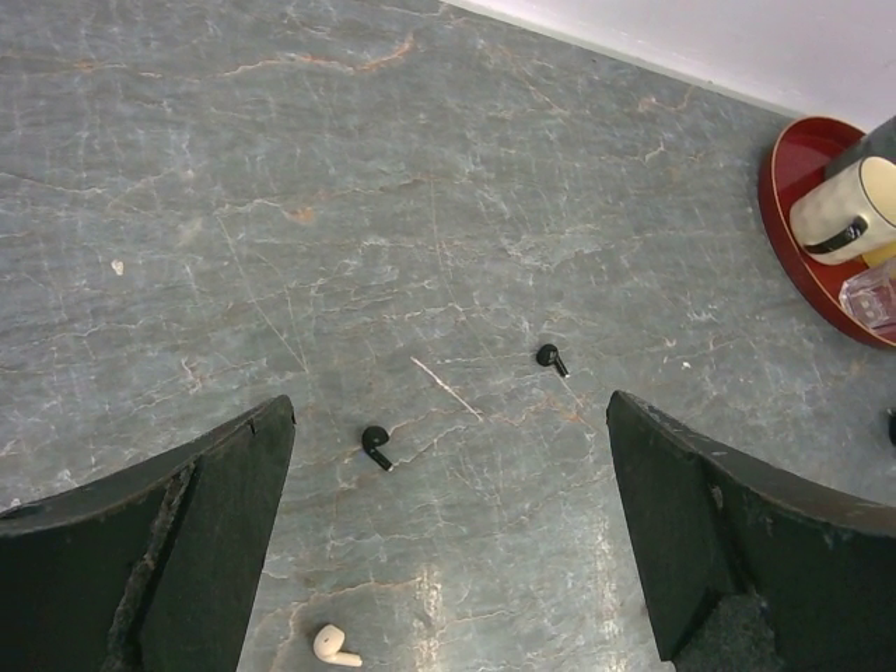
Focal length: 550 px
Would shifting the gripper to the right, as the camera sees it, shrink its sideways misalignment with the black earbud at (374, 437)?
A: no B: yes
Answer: A
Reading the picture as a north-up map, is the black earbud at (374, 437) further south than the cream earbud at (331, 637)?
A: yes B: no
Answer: B
